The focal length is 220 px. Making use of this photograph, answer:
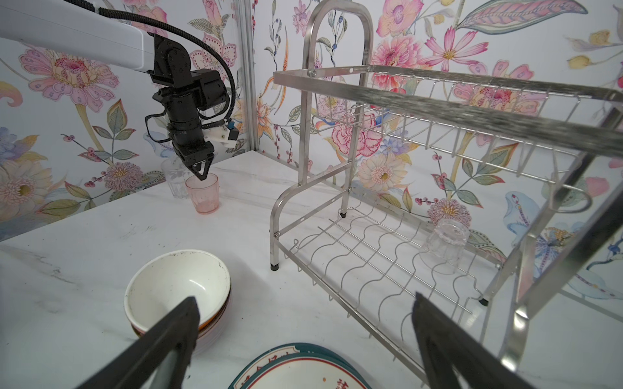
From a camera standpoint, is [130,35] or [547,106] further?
[547,106]

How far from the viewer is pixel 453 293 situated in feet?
1.325

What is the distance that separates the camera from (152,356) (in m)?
0.067

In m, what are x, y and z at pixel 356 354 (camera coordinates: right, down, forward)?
(0.078, 0.232, 0.317)

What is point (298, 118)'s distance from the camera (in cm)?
75.3

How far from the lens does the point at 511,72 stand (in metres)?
0.402

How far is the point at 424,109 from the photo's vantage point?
0.159m

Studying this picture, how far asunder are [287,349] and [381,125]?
1.699ft

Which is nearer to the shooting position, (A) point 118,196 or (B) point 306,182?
(B) point 306,182

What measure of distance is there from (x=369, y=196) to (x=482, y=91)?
1.160ft

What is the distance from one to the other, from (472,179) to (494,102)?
157 mm

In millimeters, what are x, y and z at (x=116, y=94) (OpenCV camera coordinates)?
(-480, -216, 562)

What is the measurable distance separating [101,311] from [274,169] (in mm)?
537

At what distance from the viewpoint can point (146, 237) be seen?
0.478m

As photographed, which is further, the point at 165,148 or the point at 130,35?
the point at 165,148

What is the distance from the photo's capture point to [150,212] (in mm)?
545

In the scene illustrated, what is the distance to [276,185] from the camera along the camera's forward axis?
683 mm

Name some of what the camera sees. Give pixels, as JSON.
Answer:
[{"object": "rack", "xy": [438, 100]}]
